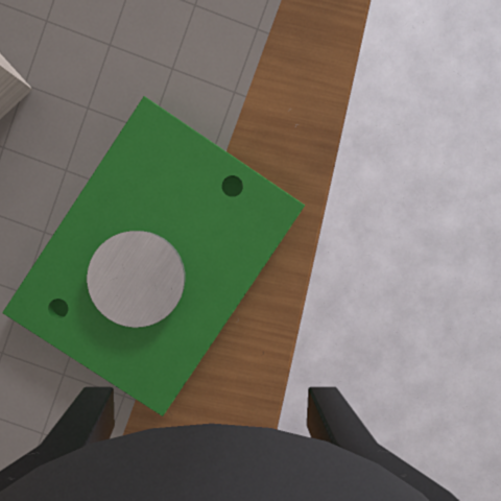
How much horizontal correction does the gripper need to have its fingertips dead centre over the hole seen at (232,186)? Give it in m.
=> 0.07
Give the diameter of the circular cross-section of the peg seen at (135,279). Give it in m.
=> 0.04
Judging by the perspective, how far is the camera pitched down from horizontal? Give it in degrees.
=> 85
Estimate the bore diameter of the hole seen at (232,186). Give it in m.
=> 0.01
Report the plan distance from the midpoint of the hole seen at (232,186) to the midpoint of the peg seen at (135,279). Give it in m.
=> 0.05
